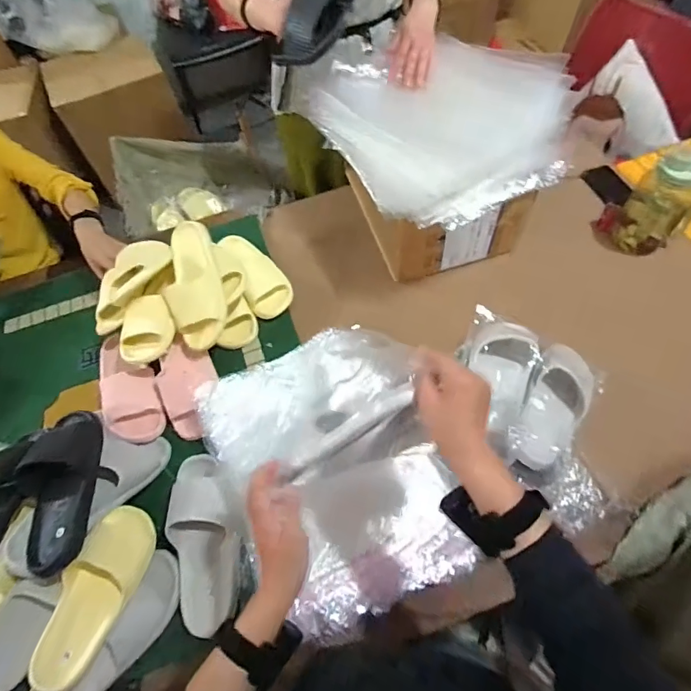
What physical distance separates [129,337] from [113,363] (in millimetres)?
115

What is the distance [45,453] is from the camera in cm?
67.8

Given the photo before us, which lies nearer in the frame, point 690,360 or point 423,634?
point 423,634

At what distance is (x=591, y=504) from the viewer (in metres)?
0.712

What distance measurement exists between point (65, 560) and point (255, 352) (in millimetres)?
459

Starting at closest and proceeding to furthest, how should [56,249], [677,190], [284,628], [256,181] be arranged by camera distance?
1. [284,628]
2. [677,190]
3. [56,249]
4. [256,181]

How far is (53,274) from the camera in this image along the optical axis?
3.568 feet

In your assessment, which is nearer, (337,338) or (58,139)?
(337,338)

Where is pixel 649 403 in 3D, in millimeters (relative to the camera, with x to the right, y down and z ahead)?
(596, 114, 871)

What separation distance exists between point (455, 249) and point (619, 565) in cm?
61.6

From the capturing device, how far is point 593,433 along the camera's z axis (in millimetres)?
926

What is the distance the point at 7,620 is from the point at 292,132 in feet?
3.740

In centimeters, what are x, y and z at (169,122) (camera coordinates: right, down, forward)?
(-70.9, -90.1, 179.3)

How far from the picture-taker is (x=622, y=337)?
93.2 cm

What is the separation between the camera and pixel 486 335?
0.804m

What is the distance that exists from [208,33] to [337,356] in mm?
1767

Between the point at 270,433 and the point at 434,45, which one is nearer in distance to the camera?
the point at 270,433

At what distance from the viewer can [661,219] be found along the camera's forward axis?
884 mm

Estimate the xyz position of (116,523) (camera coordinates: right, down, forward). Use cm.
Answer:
(-34.1, 26.5, 66.1)

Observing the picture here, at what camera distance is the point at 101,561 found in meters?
0.615

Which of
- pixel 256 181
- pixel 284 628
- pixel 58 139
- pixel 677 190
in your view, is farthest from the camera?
pixel 58 139

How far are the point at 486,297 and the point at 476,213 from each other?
1.268 ft

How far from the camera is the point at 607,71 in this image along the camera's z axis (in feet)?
3.861
